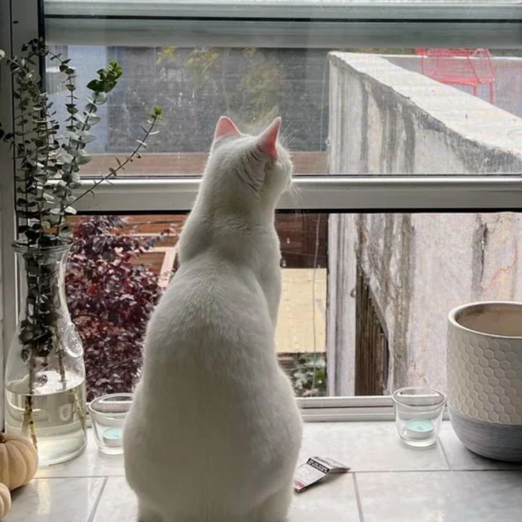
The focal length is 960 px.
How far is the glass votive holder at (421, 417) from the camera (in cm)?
170.8
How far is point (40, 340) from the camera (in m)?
1.612
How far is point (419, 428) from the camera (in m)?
1.702
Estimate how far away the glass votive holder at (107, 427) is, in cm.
168.3
